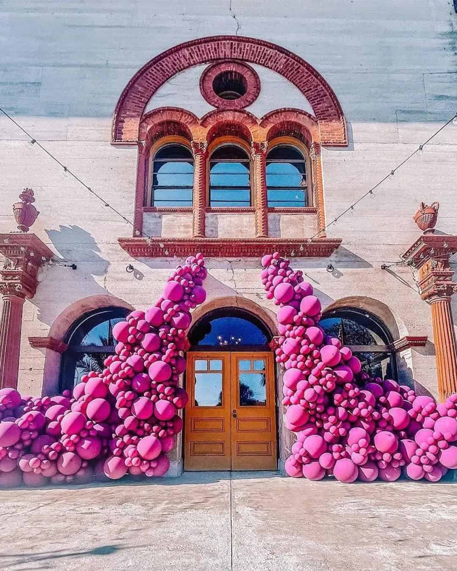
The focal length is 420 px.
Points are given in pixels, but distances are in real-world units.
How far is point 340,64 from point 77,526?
9.17m

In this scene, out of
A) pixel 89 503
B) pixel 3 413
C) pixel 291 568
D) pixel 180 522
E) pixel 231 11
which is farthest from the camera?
pixel 231 11

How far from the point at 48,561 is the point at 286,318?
418 centimetres

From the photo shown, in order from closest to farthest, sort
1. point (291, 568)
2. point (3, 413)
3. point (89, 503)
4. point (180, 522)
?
point (291, 568)
point (180, 522)
point (89, 503)
point (3, 413)

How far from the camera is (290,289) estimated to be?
6.31 meters

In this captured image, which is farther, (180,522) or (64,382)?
(64,382)

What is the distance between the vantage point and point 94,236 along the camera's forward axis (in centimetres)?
754

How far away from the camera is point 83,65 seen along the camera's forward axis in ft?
28.0

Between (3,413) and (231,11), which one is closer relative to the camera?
(3,413)

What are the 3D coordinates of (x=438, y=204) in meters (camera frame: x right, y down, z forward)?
(3.77, -1.45, 7.51)

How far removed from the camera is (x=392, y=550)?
9.74 feet

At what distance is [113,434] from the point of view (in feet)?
19.2

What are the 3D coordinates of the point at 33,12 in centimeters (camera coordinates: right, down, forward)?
(-416, -581, 891)

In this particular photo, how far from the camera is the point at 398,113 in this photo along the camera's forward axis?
8.41 metres

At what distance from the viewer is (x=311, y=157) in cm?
846

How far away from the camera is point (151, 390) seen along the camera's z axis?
5824mm

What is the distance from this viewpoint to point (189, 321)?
617 centimetres

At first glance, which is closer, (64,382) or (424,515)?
(424,515)

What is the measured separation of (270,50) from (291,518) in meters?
8.63

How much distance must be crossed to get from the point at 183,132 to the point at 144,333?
181 inches

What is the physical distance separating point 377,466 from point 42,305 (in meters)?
5.79

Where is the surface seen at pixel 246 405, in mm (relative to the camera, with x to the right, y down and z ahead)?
(321, 2150, 7477)

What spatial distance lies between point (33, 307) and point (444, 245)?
6973 mm
